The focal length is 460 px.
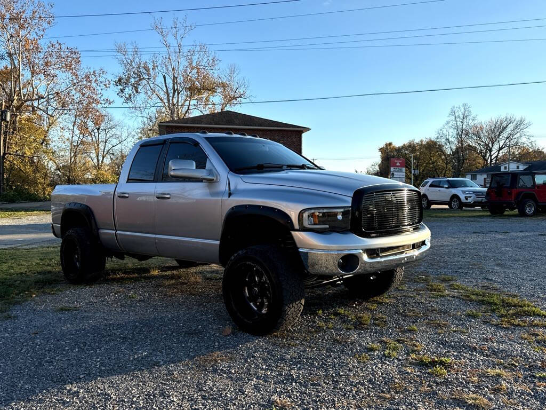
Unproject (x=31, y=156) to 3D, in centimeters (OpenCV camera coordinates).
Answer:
(-1826, -365, 3444)

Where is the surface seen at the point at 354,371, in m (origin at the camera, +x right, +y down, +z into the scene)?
(0.60, 1.23, 3.38)

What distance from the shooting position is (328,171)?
5008mm

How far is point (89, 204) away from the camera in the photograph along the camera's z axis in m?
6.50

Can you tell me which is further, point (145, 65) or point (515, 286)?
point (145, 65)

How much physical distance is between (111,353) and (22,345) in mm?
912

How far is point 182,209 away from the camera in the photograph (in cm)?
512

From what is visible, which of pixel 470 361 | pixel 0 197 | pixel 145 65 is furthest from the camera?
pixel 145 65

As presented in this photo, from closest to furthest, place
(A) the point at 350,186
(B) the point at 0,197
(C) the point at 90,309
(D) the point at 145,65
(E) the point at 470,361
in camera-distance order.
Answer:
(E) the point at 470,361
(A) the point at 350,186
(C) the point at 90,309
(B) the point at 0,197
(D) the point at 145,65

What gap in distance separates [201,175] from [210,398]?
2.37 meters

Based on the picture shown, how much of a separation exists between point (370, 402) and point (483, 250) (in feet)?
24.4

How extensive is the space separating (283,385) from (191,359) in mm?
900

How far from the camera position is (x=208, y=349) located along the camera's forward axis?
390 cm

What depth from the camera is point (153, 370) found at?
347cm

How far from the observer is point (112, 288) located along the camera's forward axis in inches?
250

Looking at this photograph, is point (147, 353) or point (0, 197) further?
point (0, 197)

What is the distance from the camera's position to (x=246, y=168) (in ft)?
16.2

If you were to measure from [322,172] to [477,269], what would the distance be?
3.88m

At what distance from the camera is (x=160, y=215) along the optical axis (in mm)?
5387

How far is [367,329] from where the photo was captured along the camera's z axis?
4.32m

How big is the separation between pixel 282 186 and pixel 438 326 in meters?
2.01

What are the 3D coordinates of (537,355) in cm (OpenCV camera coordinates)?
(211, 120, 362)

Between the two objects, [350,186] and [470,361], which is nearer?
[470,361]
